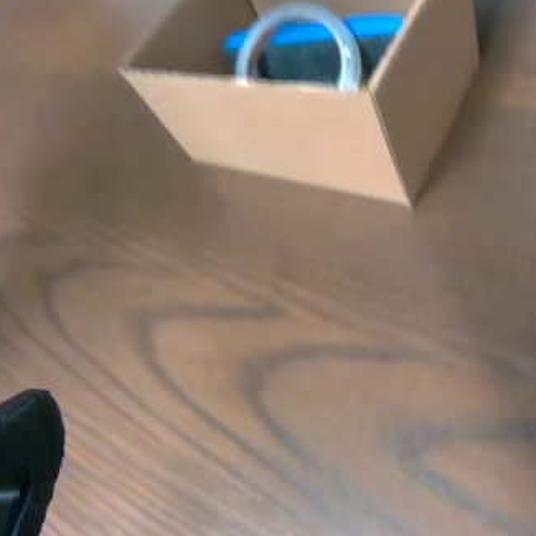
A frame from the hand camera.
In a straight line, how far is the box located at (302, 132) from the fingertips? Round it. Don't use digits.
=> ten inches
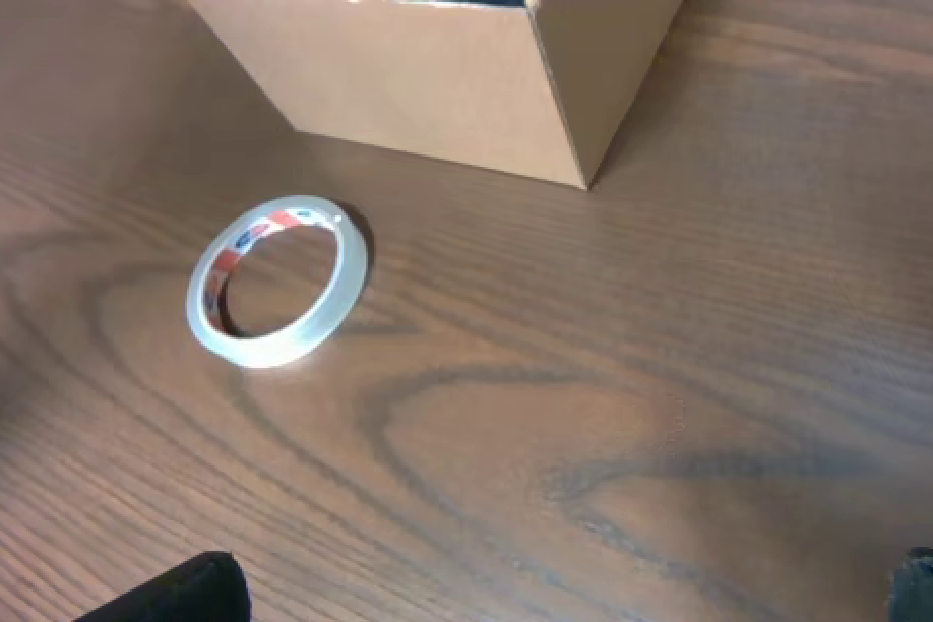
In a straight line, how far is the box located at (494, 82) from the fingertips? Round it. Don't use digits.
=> nine inches
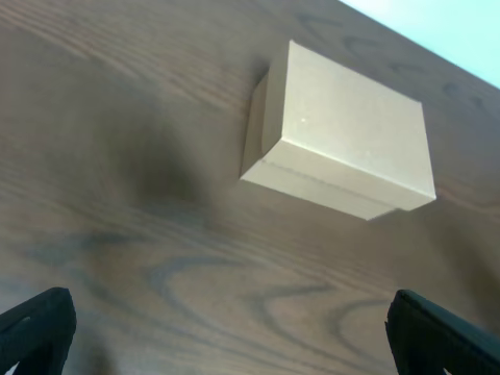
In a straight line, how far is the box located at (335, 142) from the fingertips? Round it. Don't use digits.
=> eleven inches
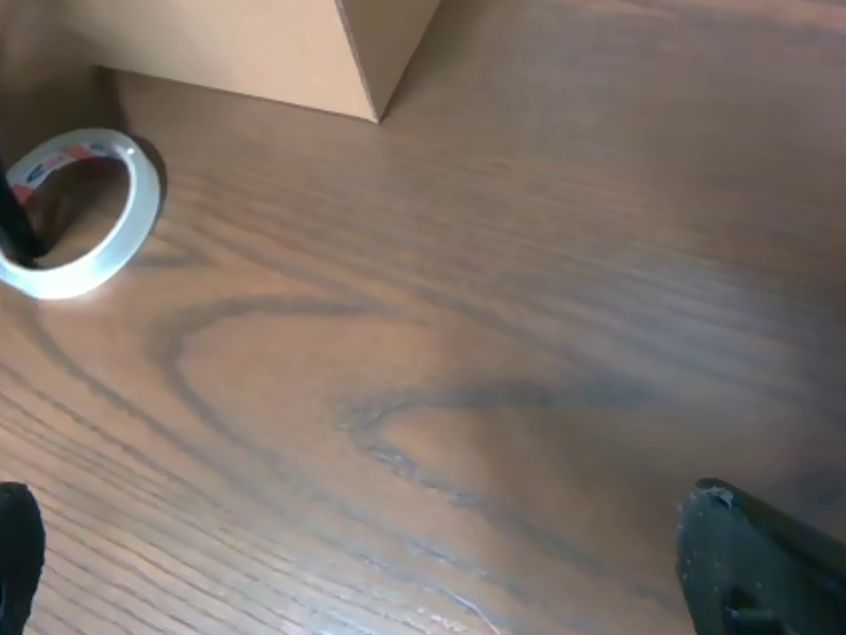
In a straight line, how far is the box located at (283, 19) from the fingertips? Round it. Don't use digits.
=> nine inches
